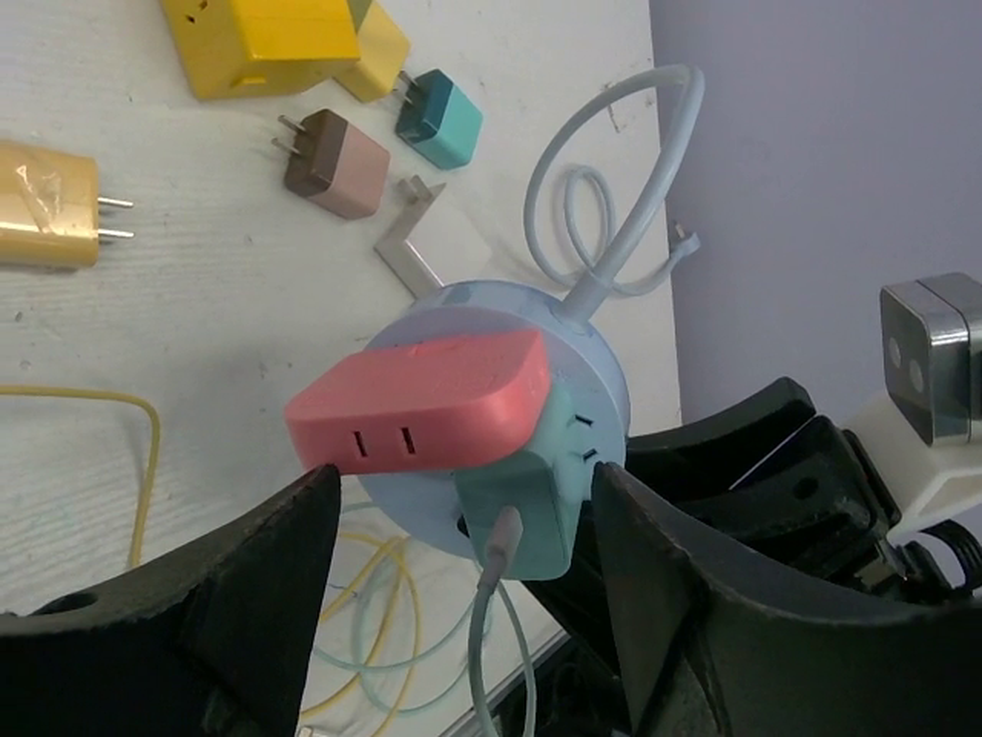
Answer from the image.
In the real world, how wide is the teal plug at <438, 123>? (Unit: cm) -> 5 cm
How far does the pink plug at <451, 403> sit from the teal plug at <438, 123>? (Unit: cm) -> 27 cm
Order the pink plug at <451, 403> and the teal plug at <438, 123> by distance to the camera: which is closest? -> the pink plug
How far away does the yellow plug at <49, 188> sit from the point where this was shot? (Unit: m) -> 0.21 m
